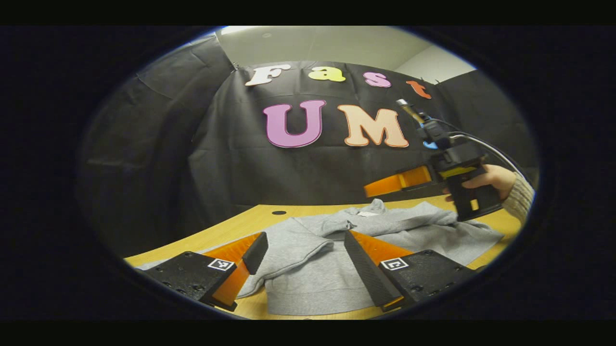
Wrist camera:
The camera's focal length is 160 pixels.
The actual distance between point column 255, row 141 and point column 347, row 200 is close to 533 mm.
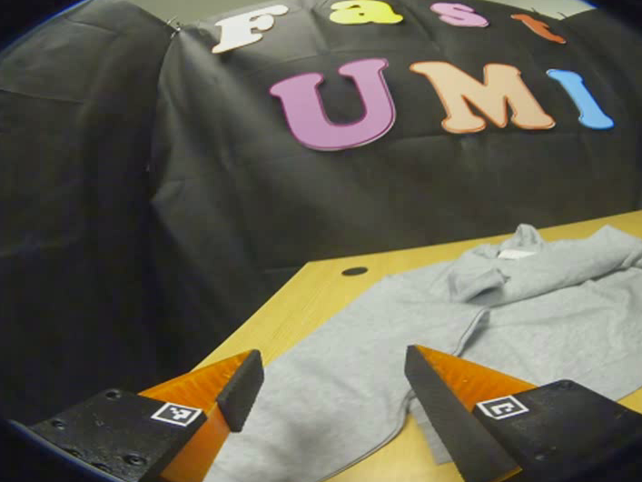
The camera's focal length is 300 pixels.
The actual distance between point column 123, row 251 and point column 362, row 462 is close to 702 mm.
